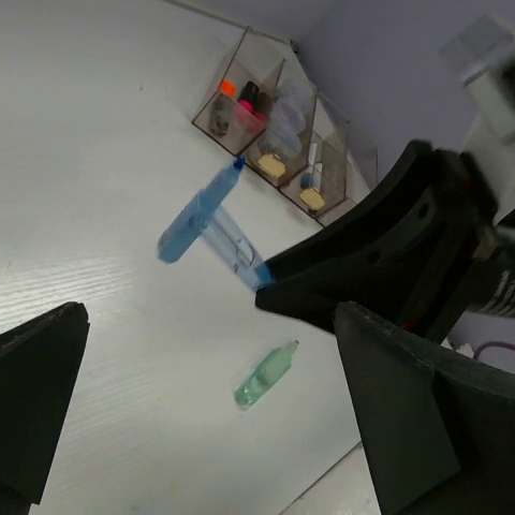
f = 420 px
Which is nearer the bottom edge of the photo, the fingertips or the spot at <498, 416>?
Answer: The spot at <498, 416>
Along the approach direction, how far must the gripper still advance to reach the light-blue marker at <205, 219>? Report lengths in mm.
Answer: 75 mm
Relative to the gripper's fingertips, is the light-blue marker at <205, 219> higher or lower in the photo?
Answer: Higher
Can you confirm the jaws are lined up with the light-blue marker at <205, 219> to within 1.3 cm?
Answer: No
